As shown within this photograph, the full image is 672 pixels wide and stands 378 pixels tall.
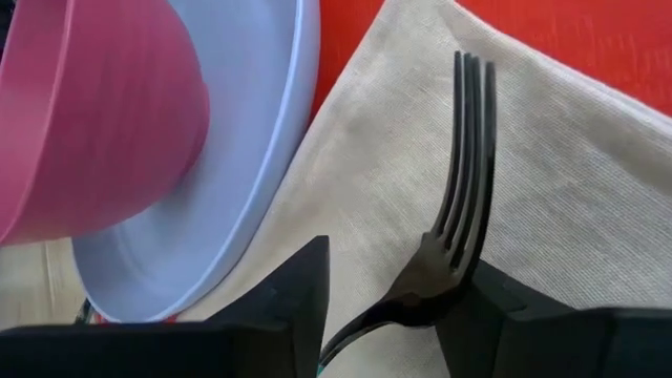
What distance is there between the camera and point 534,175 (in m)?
0.100

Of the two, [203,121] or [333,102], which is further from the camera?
[203,121]

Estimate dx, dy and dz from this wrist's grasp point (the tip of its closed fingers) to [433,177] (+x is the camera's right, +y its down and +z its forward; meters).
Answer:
(0.021, -0.022, 0.007)

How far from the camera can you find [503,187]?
105 mm

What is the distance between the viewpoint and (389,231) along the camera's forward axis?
125 mm

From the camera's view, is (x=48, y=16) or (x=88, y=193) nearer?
(x=88, y=193)

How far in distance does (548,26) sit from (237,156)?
0.490ft

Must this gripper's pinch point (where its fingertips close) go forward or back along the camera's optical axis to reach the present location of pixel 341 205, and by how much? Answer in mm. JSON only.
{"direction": "forward", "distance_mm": 30}

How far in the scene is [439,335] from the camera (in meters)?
0.089

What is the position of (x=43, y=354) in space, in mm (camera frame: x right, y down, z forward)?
(-31, 17, 35)

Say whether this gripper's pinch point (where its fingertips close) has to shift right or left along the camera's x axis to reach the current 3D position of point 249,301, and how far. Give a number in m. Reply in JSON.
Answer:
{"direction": "left", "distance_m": 0.028}

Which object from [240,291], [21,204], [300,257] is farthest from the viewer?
[240,291]

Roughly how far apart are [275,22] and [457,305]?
16.4 cm

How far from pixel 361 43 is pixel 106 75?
10.3 cm

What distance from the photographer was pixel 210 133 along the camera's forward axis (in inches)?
8.08

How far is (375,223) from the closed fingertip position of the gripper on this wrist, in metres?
0.020

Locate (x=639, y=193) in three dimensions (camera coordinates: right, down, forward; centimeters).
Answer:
(7.5, 0.1, 8.4)

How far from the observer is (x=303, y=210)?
0.151 meters

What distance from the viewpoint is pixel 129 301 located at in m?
0.197

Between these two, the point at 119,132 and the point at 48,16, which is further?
the point at 48,16

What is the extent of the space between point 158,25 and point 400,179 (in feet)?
0.432

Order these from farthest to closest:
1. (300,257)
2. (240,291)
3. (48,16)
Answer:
(48,16)
(240,291)
(300,257)

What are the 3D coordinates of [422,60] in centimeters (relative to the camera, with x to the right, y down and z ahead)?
(3.1, -4.9, 12.9)

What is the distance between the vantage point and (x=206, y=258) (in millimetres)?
188

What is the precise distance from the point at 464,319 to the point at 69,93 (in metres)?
0.145

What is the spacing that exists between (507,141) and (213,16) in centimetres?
21.2

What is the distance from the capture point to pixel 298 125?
0.466 ft
